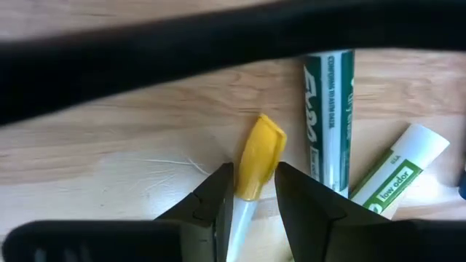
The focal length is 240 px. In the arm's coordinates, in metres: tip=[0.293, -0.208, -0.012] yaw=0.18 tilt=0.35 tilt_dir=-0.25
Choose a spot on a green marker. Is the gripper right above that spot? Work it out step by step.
Green marker: pixel (327, 109)
Where the gripper would land: (256, 174)
Error right in the image ≈ 0.023 m
Error up in the image ≈ 0.035 m
Image right, in the arm's axes = (cos(yaw), sin(yaw)) = (cos(0.18), sin(0.18)) = (0.984, 0.179)
Image up, in the arm's axes = (-sin(yaw), cos(yaw)) = (-0.179, 0.984)
Move = error right · image right + error up · image up = 0.023 · (0.984, 0.179) + 0.035 · (-0.179, 0.984) = (0.016, 0.039) m
Target = tip + move = (0.293, -0.208) + (0.016, 0.039) = (0.309, -0.169) m
Distance to move = √(0.016² + 0.039²) = 0.042 m
Lined up (within 0.02 m)? 0.042 ≥ 0.02, so no
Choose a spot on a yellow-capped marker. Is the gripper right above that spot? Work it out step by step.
Yellow-capped marker: pixel (256, 161)
Where the gripper would land: (256, 174)
Error right in the image ≈ -0.002 m
Error up in the image ≈ 0.012 m
Image right, in the arm's axes = (cos(yaw), sin(yaw)) = (cos(0.18), sin(0.18)) = (0.984, 0.179)
Image up, in the arm's axes = (-sin(yaw), cos(yaw)) = (-0.179, 0.984)
Move = error right · image right + error up · image up = -0.002 · (0.984, 0.179) + 0.012 · (-0.179, 0.984) = (-0.004, 0.011) m
Target = tip + move = (0.293, -0.208) + (-0.004, 0.011) = (0.289, -0.197) m
Distance to move = √((-0.004)² + 0.011²) = 0.012 m
Lined up (within 0.02 m)? 0.012 < 0.02, so yes
